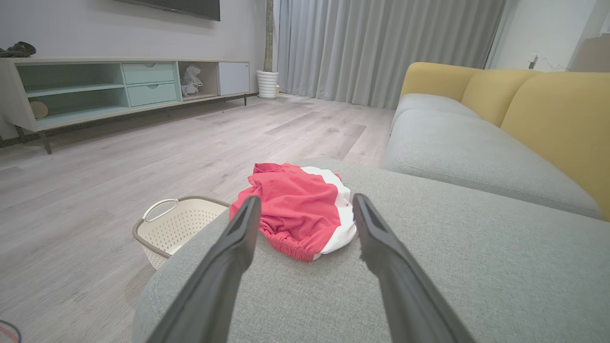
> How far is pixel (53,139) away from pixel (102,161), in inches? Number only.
24.4
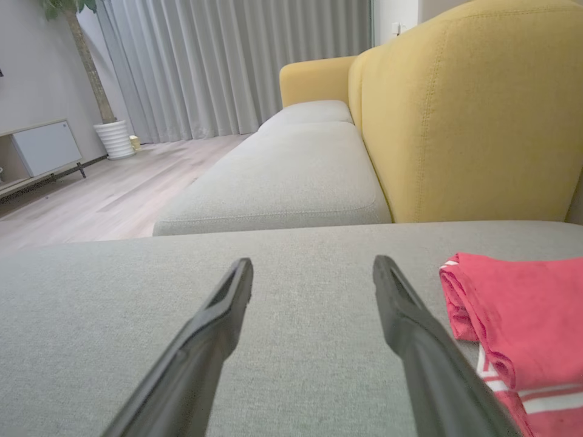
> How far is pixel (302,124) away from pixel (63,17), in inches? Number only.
122.1
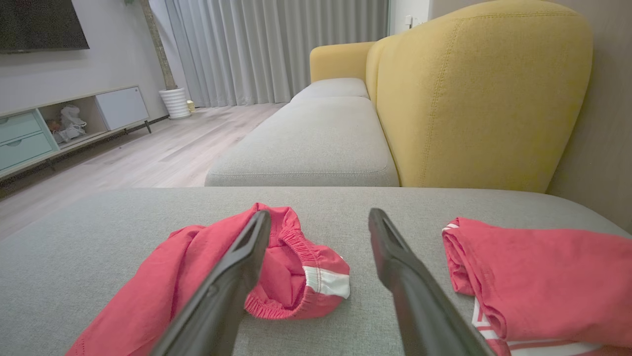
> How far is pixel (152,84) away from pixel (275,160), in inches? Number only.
132.4
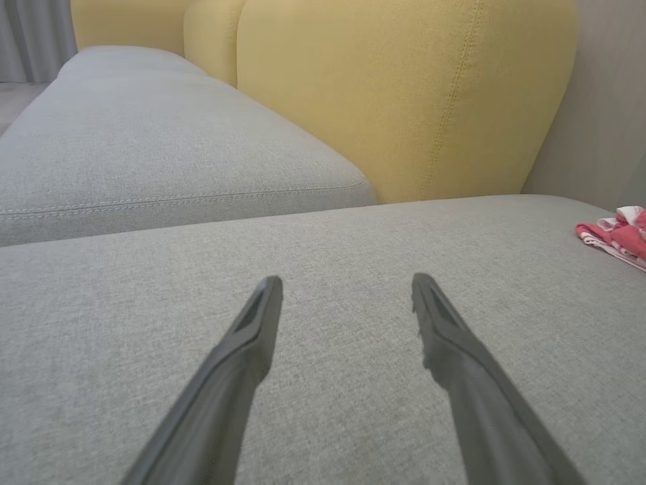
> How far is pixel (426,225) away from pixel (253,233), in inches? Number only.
6.4
